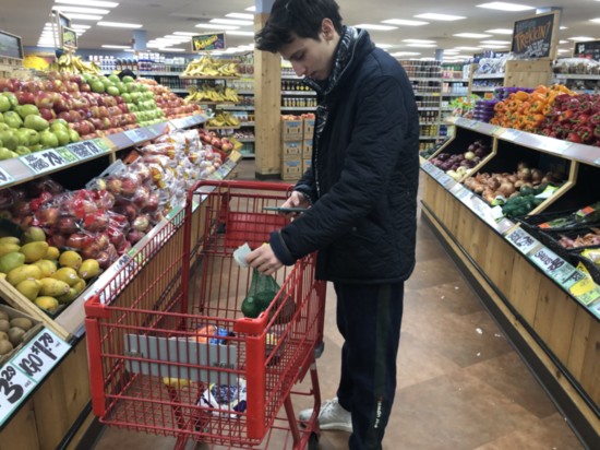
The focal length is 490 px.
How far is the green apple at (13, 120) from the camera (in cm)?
255.5
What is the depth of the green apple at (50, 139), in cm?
259.6
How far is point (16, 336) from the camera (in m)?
1.76
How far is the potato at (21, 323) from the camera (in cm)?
182.7
